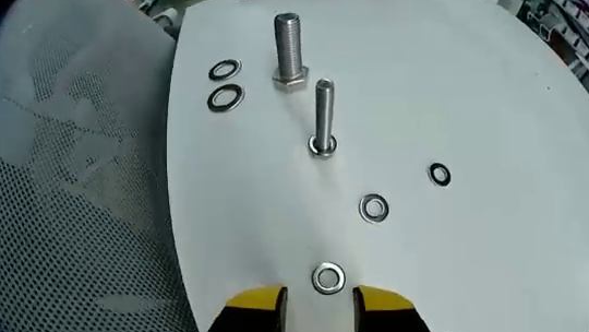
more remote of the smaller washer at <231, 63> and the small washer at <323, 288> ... smaller washer
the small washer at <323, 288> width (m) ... 0.019
